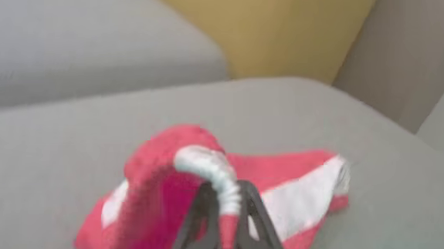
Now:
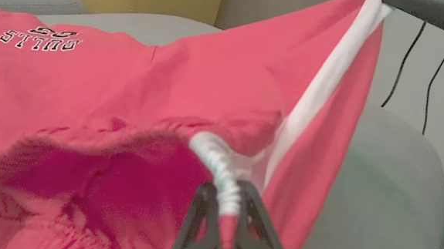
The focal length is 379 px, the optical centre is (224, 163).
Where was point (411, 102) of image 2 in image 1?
out of view
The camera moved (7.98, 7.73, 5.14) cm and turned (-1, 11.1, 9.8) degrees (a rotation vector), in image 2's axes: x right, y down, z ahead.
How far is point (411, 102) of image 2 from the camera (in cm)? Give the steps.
Same point in image 1: out of view, so can't triangulate
Depth ≈ 103.6 cm
